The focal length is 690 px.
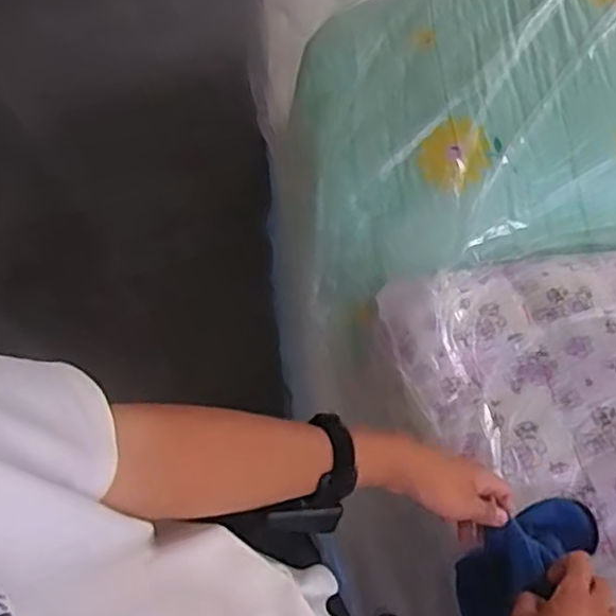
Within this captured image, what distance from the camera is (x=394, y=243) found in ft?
3.163

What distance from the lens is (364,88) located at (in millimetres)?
1016

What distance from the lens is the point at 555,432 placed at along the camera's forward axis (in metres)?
0.743

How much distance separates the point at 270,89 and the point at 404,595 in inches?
41.99

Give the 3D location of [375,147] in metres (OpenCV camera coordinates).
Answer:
(0.097, -0.229, 0.964)

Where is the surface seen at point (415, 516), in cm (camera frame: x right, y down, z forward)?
(13.7, 26.1, 88.2)

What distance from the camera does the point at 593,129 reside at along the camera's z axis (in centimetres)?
85.7

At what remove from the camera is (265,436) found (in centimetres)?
53.8

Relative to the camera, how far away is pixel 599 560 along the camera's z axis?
0.681 metres

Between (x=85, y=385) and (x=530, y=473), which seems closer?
(x=85, y=385)

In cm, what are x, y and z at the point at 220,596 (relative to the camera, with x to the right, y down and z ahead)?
(-5.5, 18.6, 47.4)

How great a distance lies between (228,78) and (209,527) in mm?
1917

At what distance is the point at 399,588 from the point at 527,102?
0.637m

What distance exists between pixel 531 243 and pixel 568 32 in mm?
308

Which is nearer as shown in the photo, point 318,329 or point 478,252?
point 478,252

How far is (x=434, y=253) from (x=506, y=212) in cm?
12.4

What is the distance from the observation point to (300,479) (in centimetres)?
55.8

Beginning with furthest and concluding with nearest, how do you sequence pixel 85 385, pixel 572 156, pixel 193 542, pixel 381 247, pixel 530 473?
pixel 381 247 > pixel 572 156 > pixel 530 473 > pixel 193 542 > pixel 85 385

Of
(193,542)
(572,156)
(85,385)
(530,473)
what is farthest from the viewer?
(572,156)

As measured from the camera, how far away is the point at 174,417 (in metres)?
0.503

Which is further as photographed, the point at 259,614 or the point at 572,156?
the point at 572,156

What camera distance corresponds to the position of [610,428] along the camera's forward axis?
718mm

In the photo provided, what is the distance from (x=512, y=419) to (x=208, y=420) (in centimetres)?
39.1
